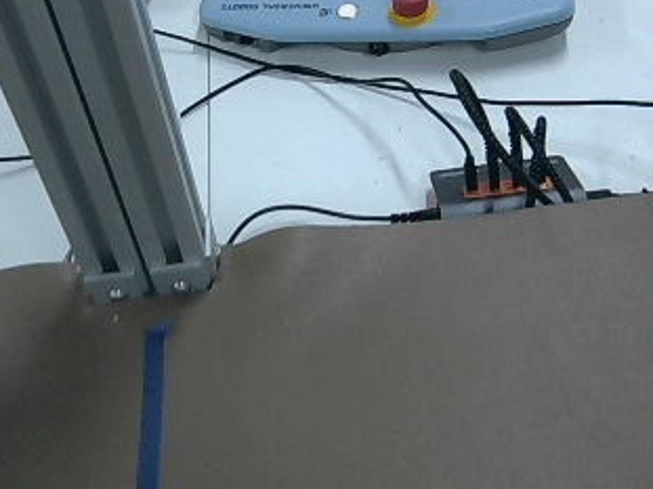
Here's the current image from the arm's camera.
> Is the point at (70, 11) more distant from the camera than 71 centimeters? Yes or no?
No
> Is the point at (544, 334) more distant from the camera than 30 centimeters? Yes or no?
Yes
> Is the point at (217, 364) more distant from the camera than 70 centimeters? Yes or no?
No
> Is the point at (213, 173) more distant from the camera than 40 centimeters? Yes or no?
Yes
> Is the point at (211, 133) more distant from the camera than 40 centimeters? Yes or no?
Yes
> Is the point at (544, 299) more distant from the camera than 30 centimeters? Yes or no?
Yes
